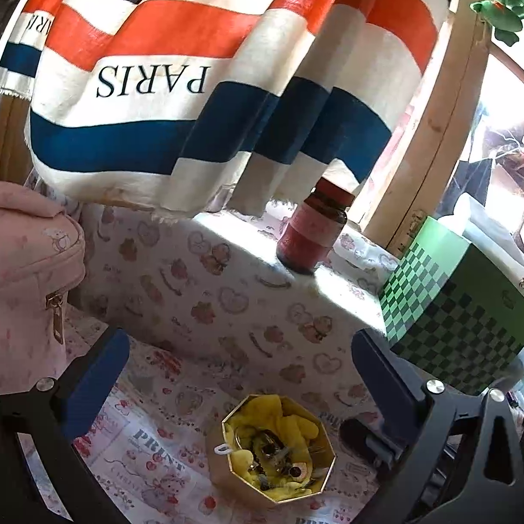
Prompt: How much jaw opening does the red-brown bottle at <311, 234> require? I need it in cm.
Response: 5.5 cm wide.

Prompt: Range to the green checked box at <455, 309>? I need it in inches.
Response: The camera is 7.2 in from the green checked box at <455, 309>.

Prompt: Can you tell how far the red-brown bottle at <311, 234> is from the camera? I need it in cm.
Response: Roughly 26.4 cm from the viewpoint.

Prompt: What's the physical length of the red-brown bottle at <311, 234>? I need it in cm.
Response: It's 10.4 cm long.

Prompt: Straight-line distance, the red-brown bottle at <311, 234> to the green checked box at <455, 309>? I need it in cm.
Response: About 17.0 cm.

